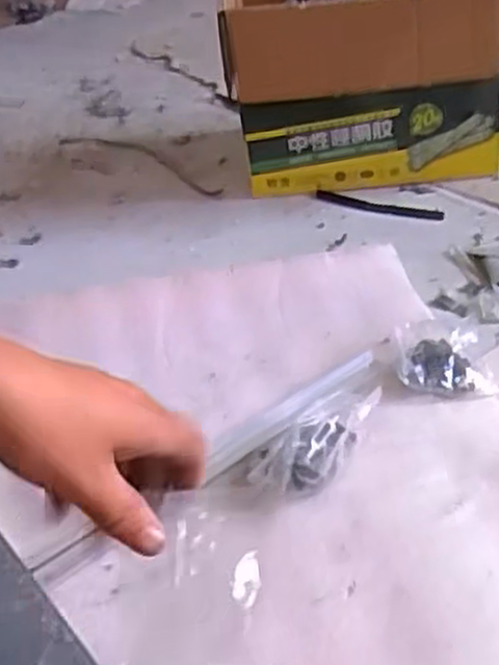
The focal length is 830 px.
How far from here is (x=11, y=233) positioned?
1.048m

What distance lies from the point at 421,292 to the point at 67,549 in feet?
1.386

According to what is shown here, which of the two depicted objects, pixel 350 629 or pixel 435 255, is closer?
pixel 350 629

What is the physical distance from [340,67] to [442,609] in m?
0.605

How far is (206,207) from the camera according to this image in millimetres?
1031

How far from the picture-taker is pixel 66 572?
612 mm

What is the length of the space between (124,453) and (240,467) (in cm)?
28.6

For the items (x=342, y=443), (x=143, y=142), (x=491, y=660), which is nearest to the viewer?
(x=491, y=660)

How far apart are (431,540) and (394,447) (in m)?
0.106

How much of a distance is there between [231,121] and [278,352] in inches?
22.64

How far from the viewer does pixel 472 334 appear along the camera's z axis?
754 millimetres

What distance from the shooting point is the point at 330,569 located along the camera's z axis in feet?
1.843

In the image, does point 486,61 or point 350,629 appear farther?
point 486,61

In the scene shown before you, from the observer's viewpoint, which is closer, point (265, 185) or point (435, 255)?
point (435, 255)

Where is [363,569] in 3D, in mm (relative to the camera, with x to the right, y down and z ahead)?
(76, 157, 557)

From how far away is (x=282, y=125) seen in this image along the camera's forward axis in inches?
38.03

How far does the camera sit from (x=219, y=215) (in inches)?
39.74

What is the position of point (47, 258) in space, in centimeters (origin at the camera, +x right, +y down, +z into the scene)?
(-23.9, -9.0, 102.1)

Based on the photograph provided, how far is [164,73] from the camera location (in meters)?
1.459

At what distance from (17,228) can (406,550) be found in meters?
0.686

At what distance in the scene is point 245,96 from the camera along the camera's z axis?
0.948 m

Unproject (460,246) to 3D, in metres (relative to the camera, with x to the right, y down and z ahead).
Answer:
(0.235, -0.096, 0.905)

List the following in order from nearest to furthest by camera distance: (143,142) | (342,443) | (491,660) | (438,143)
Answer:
(491,660) → (342,443) → (438,143) → (143,142)
